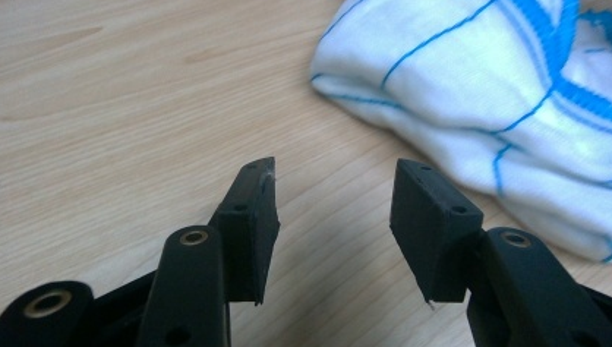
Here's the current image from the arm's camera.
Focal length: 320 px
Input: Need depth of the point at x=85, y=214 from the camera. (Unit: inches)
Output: 5.1
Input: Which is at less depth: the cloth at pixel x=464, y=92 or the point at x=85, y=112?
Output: cloth at pixel x=464, y=92
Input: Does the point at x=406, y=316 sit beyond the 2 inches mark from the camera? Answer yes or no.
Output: Yes.
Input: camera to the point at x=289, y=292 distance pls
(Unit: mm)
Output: 116
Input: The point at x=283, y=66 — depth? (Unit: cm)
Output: 17.7
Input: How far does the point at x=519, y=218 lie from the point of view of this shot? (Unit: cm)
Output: 13.1
